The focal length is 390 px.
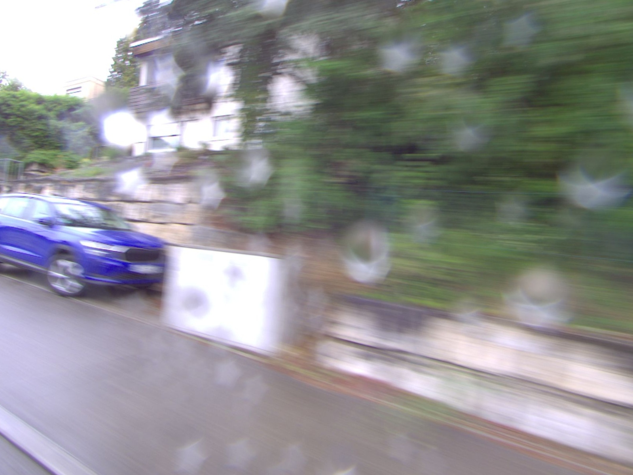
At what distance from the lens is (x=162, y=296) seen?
7.54m

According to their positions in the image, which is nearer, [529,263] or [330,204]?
[529,263]

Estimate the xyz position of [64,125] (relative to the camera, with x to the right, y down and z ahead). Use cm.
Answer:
(-1137, -485, 1736)

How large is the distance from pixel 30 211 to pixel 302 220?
539cm

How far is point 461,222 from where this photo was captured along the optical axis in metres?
5.33

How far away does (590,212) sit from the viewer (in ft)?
15.3

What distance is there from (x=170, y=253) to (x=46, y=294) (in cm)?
214

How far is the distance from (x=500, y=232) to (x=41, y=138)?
62.0 ft

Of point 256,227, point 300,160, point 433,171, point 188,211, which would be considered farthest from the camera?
point 433,171

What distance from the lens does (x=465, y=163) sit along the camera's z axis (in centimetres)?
523

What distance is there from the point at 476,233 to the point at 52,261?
6.80 m

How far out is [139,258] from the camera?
6881 mm

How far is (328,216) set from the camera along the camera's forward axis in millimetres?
6316

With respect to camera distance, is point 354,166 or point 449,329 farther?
point 354,166

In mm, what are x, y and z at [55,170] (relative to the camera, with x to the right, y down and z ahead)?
(-11192, -2759, 16442)

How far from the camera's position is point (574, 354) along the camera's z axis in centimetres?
326

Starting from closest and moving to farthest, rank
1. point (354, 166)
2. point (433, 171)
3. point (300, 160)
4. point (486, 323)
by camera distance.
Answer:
point (486, 323) < point (300, 160) < point (354, 166) < point (433, 171)

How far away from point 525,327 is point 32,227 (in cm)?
791

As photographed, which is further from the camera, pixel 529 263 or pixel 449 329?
pixel 529 263

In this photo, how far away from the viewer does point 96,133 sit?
18.9m

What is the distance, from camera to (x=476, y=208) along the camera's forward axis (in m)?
5.42

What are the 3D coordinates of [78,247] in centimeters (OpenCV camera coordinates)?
(-389, 16, 625)

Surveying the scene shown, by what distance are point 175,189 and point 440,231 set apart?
6.35m
